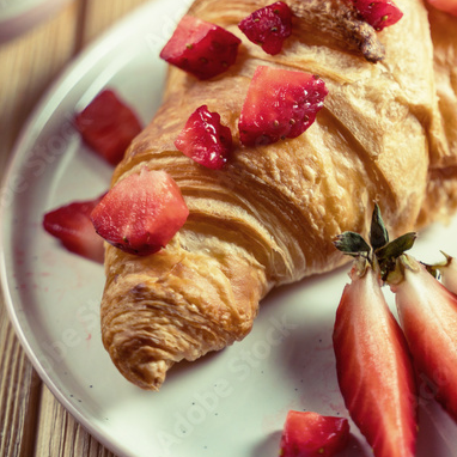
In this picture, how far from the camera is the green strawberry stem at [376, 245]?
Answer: Roughly 42 cm from the viewpoint.
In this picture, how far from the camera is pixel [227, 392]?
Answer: Roughly 42 cm from the viewpoint.
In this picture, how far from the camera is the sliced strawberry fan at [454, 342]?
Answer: Roughly 41 cm from the viewpoint.
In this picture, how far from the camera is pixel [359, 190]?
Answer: Roughly 43 cm from the viewpoint.
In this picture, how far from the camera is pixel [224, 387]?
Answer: Roughly 42 cm from the viewpoint.
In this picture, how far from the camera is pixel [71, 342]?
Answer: Roughly 43 cm from the viewpoint.
